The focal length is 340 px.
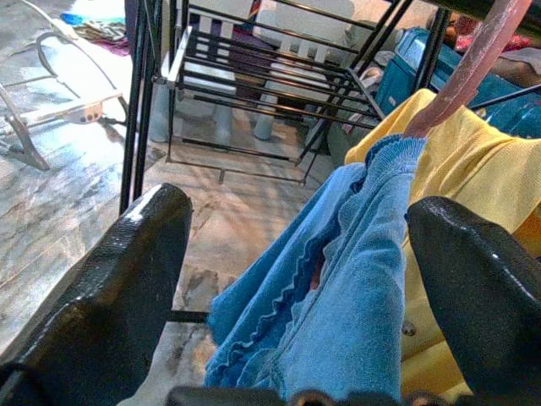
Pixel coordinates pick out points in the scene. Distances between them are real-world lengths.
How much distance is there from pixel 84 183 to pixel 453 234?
3.943 ft

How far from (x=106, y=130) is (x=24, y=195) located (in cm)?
41.2

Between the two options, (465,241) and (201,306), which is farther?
(201,306)

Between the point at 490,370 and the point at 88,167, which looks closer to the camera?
the point at 490,370

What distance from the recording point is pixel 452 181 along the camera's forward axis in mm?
318

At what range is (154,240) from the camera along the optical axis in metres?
0.072

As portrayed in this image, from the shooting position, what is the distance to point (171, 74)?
2.188 feet

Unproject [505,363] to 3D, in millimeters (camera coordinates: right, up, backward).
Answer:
(45, -32, -65)

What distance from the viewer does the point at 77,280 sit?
0.061 meters

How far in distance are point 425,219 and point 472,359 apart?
37 millimetres

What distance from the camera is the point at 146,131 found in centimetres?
66.9

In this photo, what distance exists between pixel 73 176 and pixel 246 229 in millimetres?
582

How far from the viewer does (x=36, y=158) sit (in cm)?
102.3

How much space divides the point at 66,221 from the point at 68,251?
109 millimetres

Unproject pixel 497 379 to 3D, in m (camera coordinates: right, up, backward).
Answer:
(0.044, -0.035, -0.067)

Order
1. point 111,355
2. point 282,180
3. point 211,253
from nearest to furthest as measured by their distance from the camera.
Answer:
point 111,355, point 211,253, point 282,180

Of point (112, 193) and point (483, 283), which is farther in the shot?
point (112, 193)

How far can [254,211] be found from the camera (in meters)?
1.220

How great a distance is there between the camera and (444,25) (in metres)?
0.719

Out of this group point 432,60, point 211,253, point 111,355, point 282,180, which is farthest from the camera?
point 282,180

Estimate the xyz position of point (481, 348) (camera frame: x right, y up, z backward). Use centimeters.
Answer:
(4.4, -3.2, -7.2)

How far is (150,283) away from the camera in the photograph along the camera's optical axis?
0.235 ft

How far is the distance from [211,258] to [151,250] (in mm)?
980
